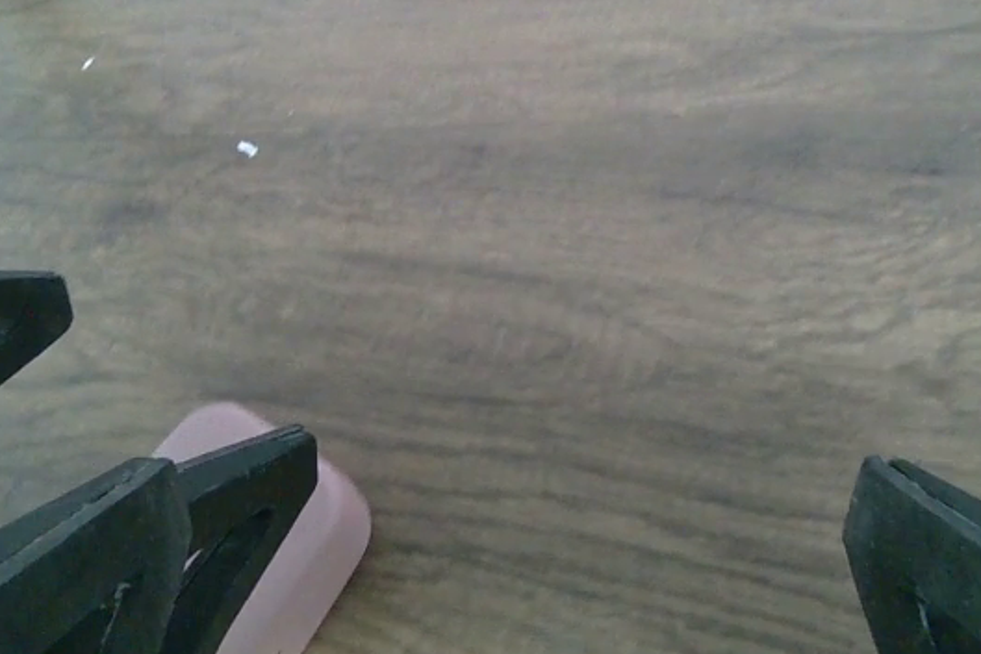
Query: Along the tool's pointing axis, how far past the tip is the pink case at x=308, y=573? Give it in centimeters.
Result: 6.0 centimeters
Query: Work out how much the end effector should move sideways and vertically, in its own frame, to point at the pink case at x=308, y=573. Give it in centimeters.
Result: 5.3 centimeters to the left; 8.5 centimeters down
